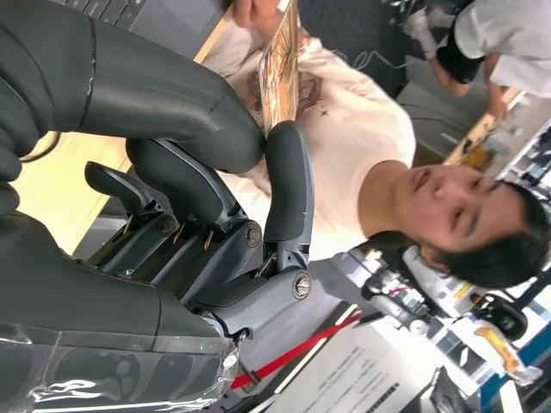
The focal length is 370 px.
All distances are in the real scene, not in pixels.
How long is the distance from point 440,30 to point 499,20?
1.154ft

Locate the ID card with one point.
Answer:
(281, 64)

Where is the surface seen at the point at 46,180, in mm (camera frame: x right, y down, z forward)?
(-317, -36, 509)

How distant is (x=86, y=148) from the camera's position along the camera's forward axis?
1.721 feet

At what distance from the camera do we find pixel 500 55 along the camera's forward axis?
5.496ft

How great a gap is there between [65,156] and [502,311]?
1.938 metres

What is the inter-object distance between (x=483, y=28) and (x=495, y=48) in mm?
105

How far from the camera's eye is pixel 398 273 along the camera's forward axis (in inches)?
74.59

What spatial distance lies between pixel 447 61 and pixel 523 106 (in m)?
0.859

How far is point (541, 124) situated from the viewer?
2288 mm

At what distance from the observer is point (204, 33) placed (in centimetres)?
52.3

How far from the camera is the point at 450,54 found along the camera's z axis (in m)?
1.844

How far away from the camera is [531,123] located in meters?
2.322

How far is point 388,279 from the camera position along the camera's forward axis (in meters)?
1.965

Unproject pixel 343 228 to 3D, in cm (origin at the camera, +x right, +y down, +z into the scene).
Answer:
(12.7, 4.1, 69.6)
